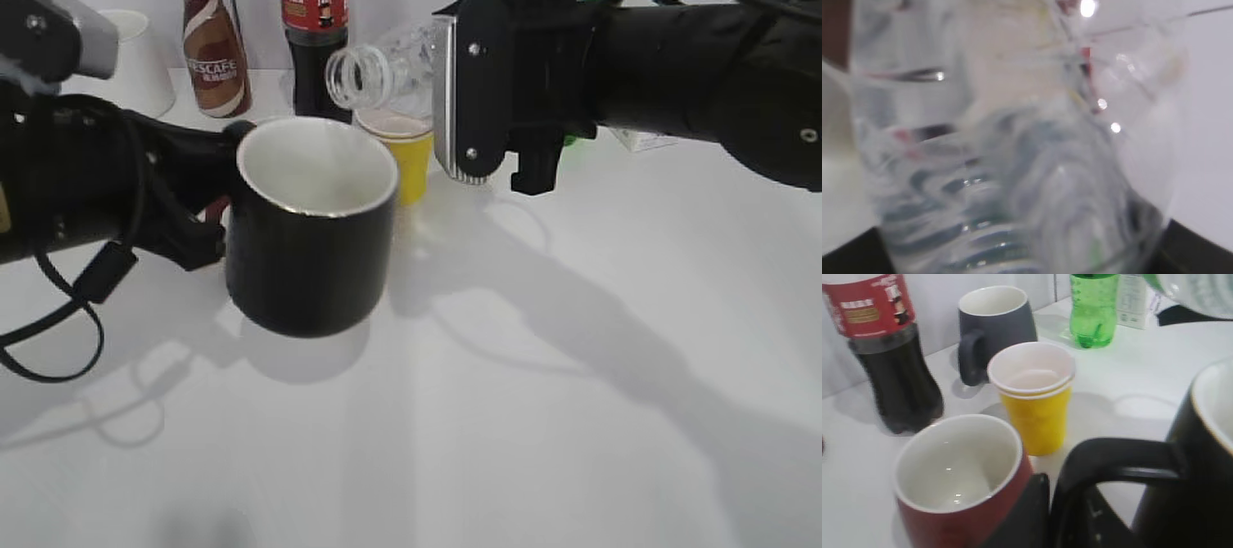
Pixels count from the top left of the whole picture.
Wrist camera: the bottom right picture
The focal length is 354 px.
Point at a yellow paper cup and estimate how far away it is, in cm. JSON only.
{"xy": [1034, 398], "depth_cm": 26.9}
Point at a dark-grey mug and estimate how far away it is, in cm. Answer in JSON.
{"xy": [995, 327], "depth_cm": 36.4}
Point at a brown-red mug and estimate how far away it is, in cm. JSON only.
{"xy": [959, 496], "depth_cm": 26.9}
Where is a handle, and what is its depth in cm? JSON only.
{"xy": [1110, 475], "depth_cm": 8.8}
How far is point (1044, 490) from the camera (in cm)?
10.4
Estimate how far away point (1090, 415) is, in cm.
35.7
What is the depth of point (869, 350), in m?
0.292
